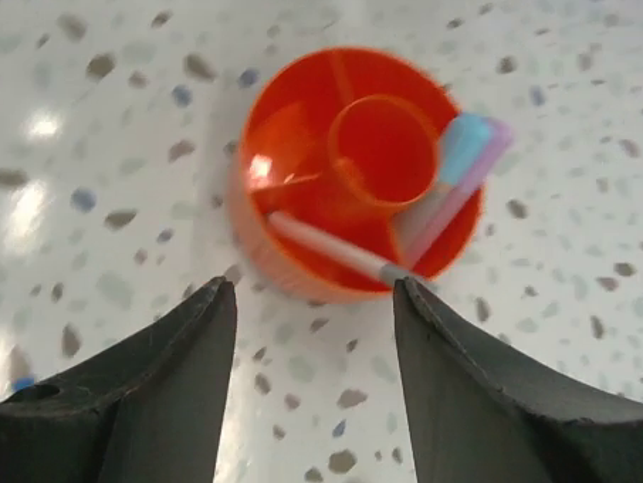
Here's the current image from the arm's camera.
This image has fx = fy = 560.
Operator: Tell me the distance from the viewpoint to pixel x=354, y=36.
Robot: About 44.9 centimetres
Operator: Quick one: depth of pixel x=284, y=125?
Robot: About 35.8 centimetres
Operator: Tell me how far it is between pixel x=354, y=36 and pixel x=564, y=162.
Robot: About 21.2 centimetres
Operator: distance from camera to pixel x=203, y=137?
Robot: About 39.6 centimetres
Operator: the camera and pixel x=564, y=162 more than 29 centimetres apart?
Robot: Yes
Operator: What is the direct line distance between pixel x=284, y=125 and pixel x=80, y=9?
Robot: About 17.8 centimetres
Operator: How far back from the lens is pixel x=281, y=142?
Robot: About 36.3 centimetres
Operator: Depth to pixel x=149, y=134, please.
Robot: About 38.5 centimetres
